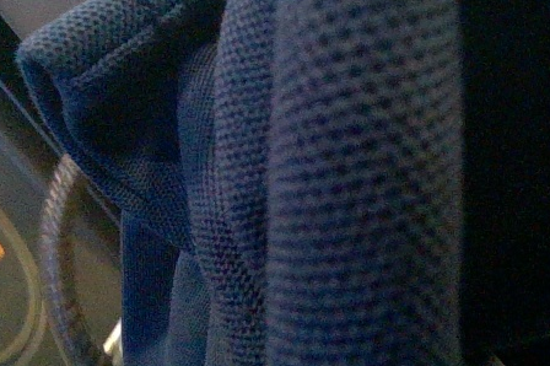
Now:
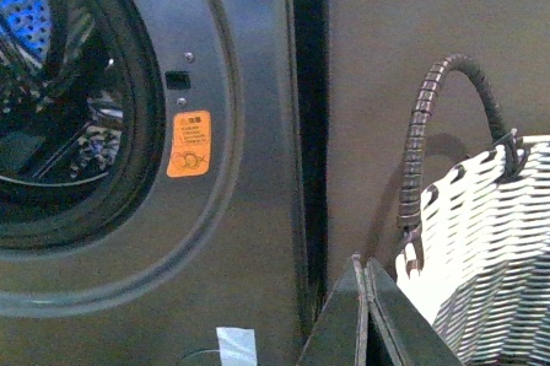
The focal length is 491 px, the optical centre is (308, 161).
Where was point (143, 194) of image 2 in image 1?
out of view
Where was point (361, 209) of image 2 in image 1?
hidden
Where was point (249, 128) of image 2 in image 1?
[13, 207]
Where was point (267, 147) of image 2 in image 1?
hidden
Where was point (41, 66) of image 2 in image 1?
out of view
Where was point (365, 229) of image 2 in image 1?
hidden
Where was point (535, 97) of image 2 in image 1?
hidden
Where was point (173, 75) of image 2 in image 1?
out of view
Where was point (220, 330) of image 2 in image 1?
out of view
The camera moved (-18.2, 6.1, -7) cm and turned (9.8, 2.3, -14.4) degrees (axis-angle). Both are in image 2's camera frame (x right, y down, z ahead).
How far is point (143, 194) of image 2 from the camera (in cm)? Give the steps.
Same point in image 1: out of view, so can't triangulate
Depth by eye ≈ 44.5 cm
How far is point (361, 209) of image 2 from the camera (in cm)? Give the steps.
Same point in image 1: hidden, so can't triangulate
Depth by eye ≈ 46.1 cm
